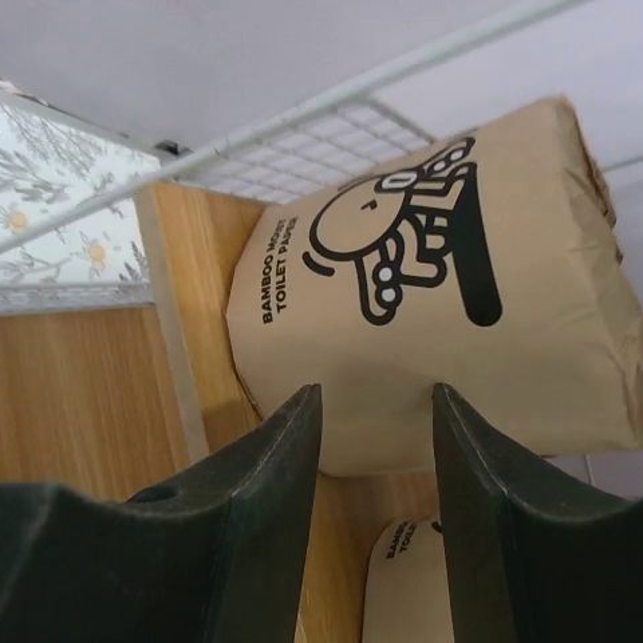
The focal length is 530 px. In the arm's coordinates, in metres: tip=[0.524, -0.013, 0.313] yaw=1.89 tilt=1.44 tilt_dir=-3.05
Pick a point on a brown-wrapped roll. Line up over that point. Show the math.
Brown-wrapped roll: at (448, 295)
Where the gripper would land: (248, 417)
Error right in the picture ≈ -0.004 m
Error up in the picture ≈ 0.022 m
Picture right, in the arm's axes = (cos(yaw), sin(yaw)) = (cos(1.89), sin(1.89)) = (-0.314, 0.949)
Picture up, in the arm's axes = (-sin(yaw), cos(yaw)) = (-0.949, -0.314)
Move = error right × picture right + error up × picture up = -0.004 × (-0.314, 0.949) + 0.022 × (-0.949, -0.314) = (-0.020, -0.011) m
Goal = tip + move = (0.524, -0.013) + (-0.020, -0.011) = (0.504, -0.024) m
Length of the move = √((-0.020)² + (-0.011)²) = 0.023 m
Already lined up (within 0.02 m)? 0.023 ≥ 0.02, so no
